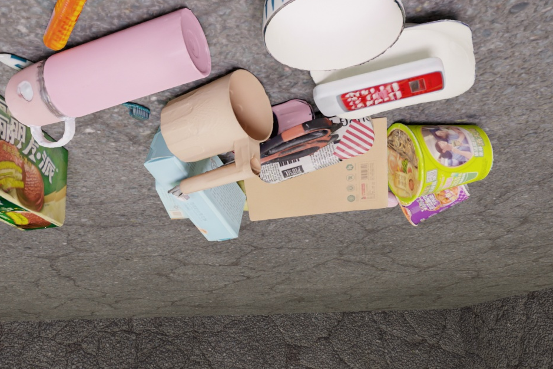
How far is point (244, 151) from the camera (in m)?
0.651
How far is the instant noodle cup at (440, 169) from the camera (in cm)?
76.2
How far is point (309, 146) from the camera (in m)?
0.664
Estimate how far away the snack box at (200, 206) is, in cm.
72.9
